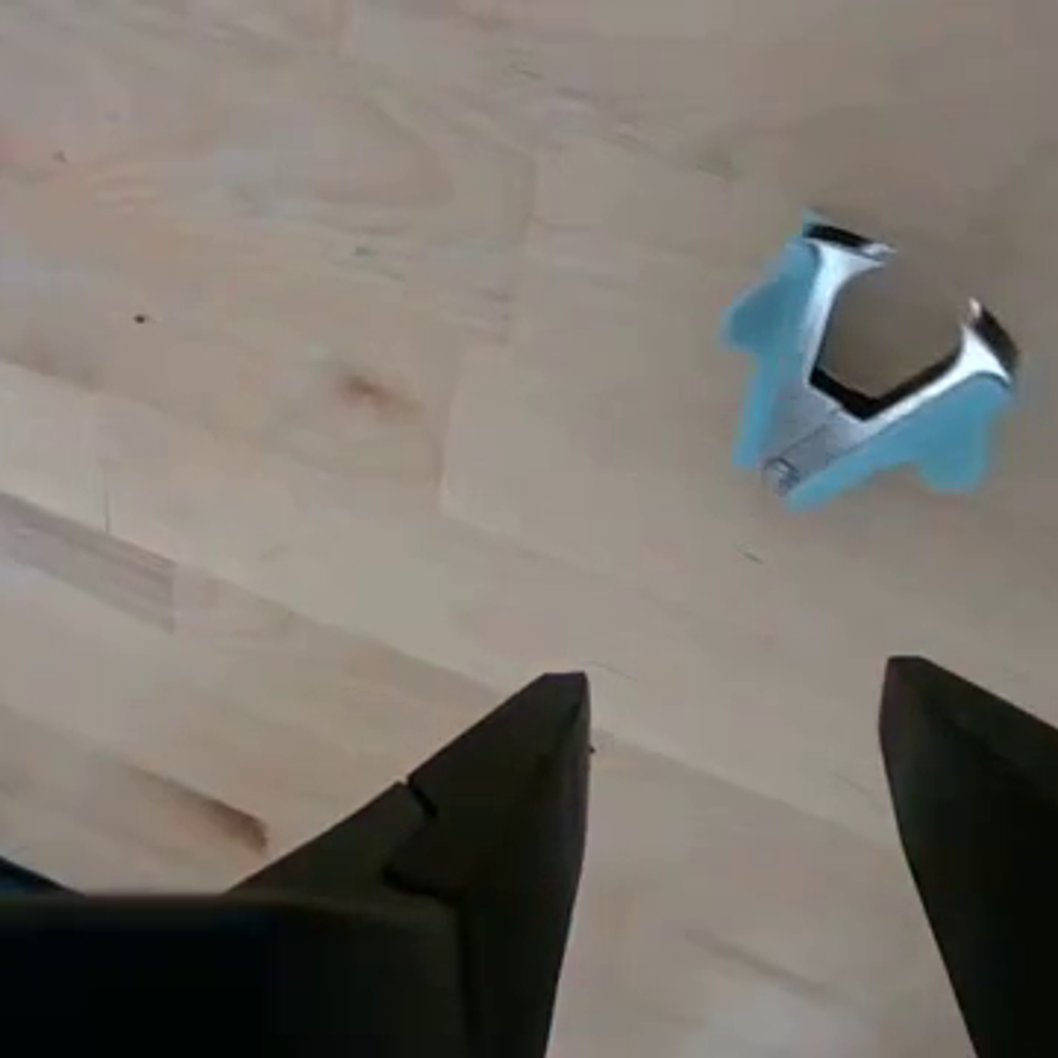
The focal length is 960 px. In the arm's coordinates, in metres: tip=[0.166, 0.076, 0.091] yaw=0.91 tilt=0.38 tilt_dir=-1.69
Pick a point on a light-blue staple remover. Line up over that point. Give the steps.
Light-blue staple remover: at (803, 377)
Spot straight below the gripper: (837, 432)
Gap right in the image ≈ -0.007 m
Gap up in the image ≈ 0.009 m
Image right, in the arm's axes = (cos(yaw), sin(yaw)) = (cos(0.91), sin(0.91)) = (0.614, 0.790)
Image up, in the arm's axes = (-sin(yaw), cos(yaw)) = (-0.790, 0.614)
Move = gap right * image right + gap up * image up = -0.007 * (0.614, 0.790) + 0.009 * (-0.790, 0.614) = (-0.011, 0.000) m
New position = tip + move = (0.166, 0.076) + (-0.011, 0.000) = (0.155, 0.076) m
Length of the move = sqrt((-0.011)^2 + 0.000^2) = 0.011 m
Already lined up (within 0.02 m)? 0.011 < 0.02, so yes
